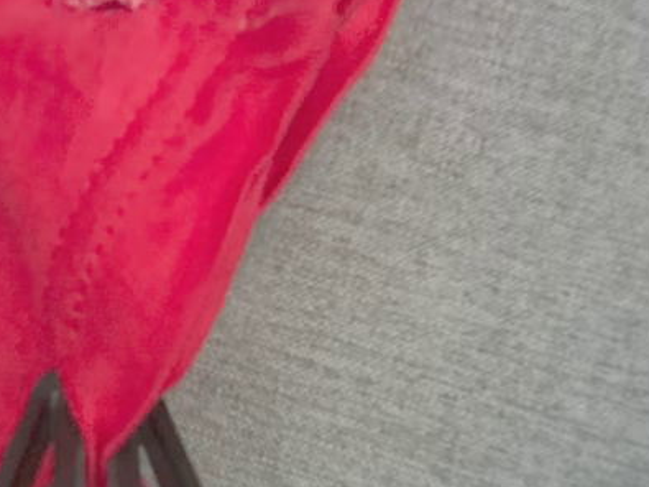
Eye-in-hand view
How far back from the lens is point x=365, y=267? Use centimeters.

14.4 centimeters.

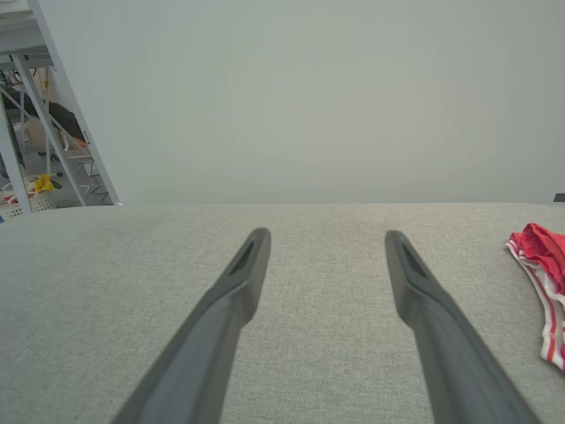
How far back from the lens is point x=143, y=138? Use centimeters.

78.4 centimeters.

